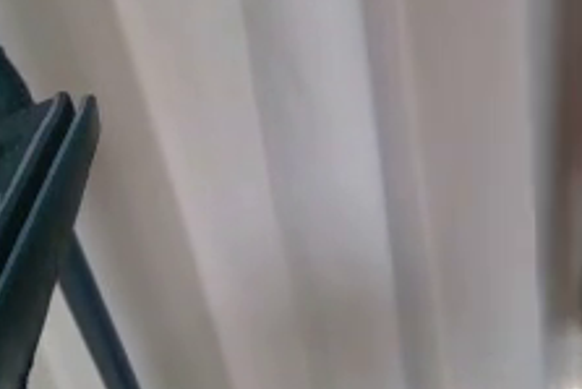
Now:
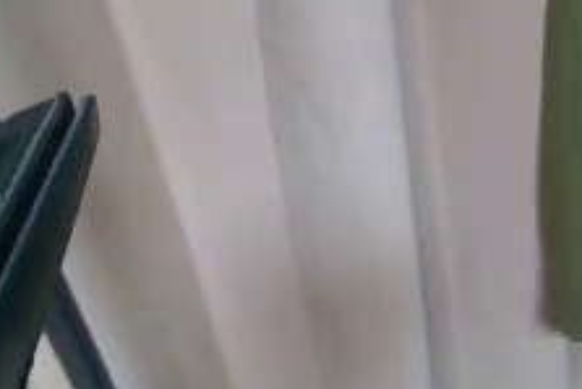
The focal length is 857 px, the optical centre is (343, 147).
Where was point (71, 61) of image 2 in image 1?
[75, 32]
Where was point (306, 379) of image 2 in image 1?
[291, 341]
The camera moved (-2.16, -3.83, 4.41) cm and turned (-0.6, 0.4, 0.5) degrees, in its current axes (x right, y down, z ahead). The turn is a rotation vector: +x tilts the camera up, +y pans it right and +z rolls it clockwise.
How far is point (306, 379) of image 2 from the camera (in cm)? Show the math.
In image 1: (291, 341)
Lens distortion: small
Corrected for the turn = (291, 341) rotated by (0.6, -0.4, -0.5) degrees = (287, 332)
Parallax in y = 332 - 379 = -47 px
Pixels from centre = 332 - 147 = 185 px
Depth = (focal length · move down - pixels from centre · move ahead) / parallax = (857 · (-3.83) - 185 · 4.41) / (-47) = (-3282.31 - 815.85) / (-47) = -4098.16 / (-47) = 87.2 cm
